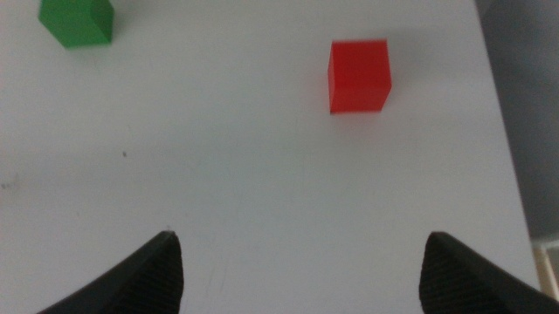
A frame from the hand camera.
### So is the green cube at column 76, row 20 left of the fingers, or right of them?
left

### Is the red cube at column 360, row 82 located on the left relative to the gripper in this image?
nope

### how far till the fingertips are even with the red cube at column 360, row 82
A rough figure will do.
25 centimeters

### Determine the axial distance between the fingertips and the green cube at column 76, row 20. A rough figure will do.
31 centimeters

